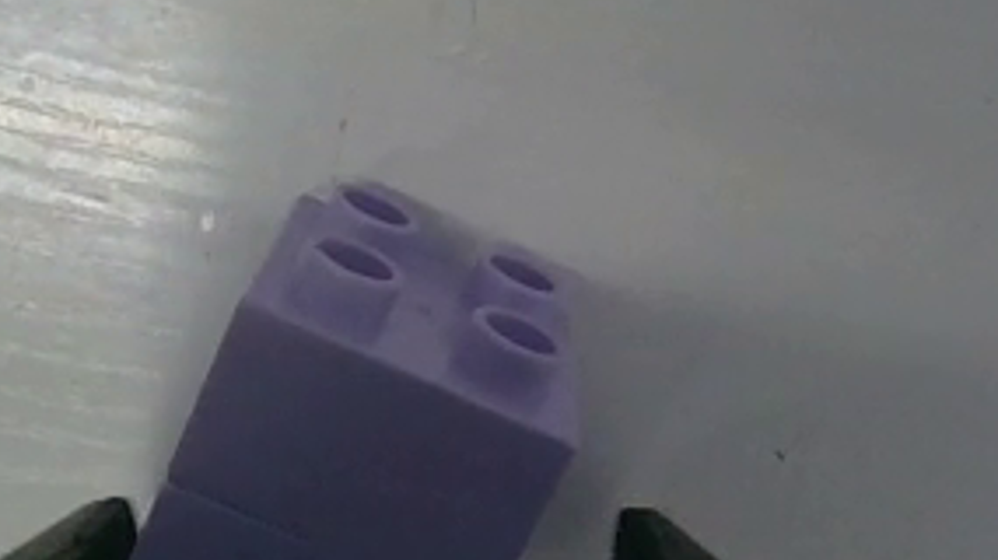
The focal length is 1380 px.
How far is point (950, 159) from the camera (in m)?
0.135
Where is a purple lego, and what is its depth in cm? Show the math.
Location: (379, 439)
Endpoints: (199, 392), (526, 537)
Size in the image = √((526 - 199)² + (537 - 392)²) = 358 px
Real size ≈ 3.1 cm
Depth = focal length × real size / size in the image = 1380 × 3.1 / 358 = 11.9 cm
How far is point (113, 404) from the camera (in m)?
0.154
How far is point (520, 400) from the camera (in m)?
0.119
